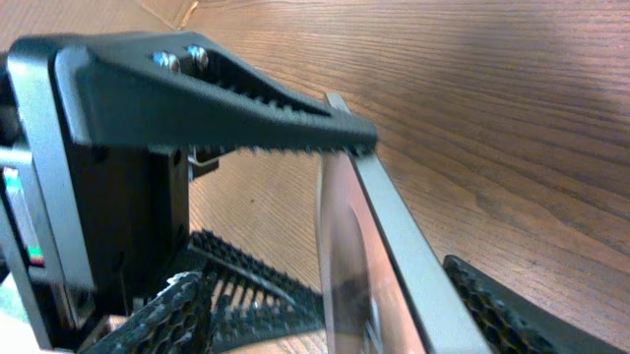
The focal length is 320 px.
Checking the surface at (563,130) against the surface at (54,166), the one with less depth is the surface at (54,166).
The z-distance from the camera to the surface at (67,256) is 0.085 metres.
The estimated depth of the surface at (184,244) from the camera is 0.159 metres.
